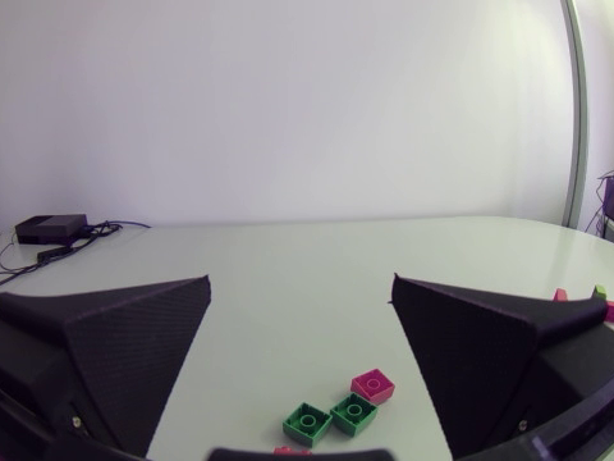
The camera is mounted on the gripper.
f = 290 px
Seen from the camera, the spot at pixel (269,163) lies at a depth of 76.0 centimetres.
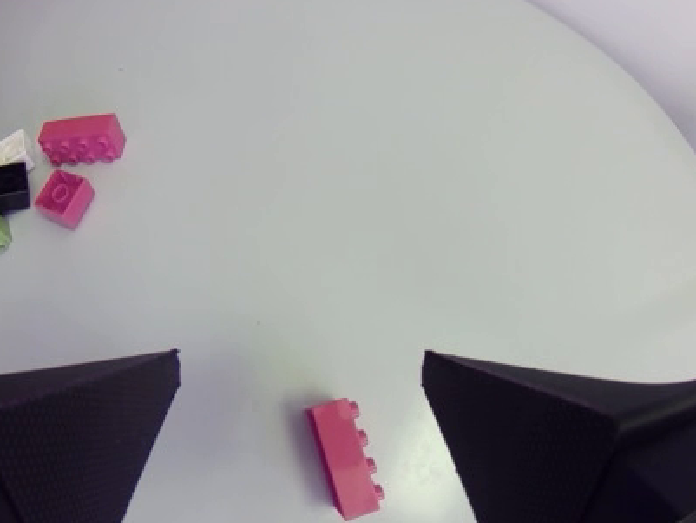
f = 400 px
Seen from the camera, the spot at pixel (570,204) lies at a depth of 31.1 centimetres.
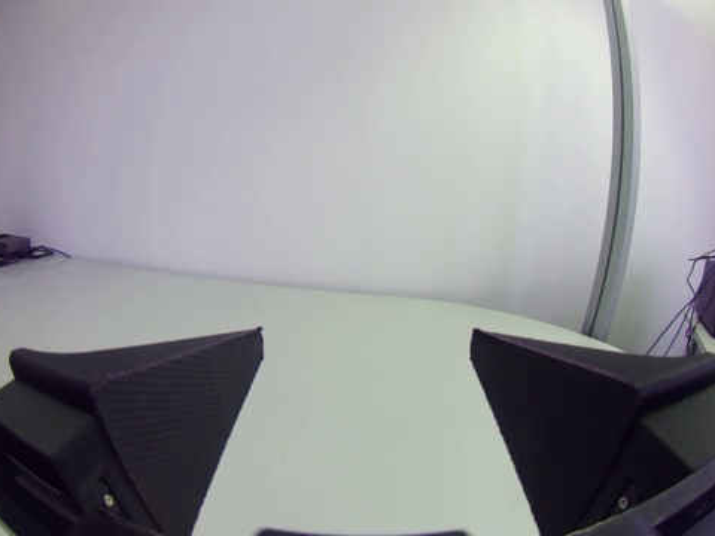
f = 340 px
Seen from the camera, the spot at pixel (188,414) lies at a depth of 6.7 centimetres.
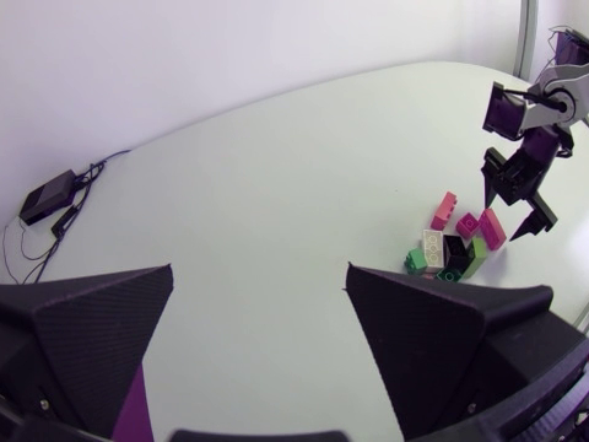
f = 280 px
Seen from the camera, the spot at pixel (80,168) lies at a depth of 71.4 centimetres.
